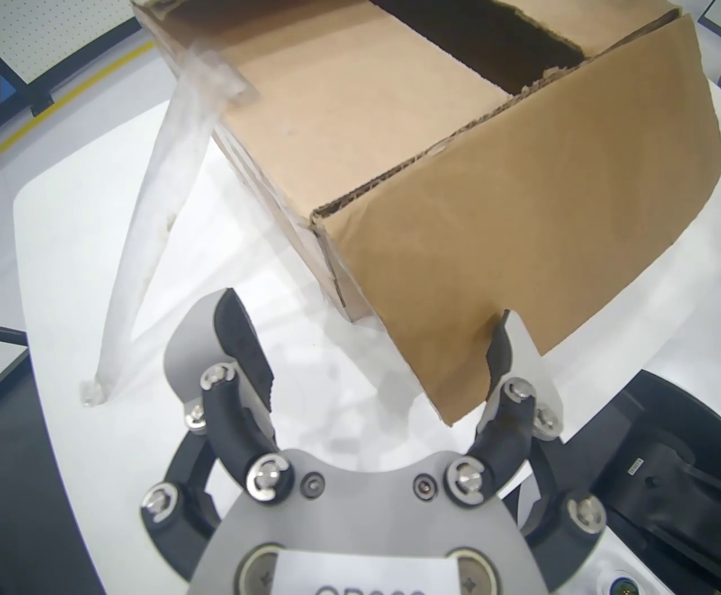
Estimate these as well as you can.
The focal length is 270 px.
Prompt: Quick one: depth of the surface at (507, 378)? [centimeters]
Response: 9

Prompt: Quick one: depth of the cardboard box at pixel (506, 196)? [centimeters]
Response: 12

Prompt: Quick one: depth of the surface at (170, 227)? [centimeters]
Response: 15

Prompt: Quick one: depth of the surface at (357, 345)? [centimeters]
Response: 24

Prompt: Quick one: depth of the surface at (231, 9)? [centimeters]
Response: 15

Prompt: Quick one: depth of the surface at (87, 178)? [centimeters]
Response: 32

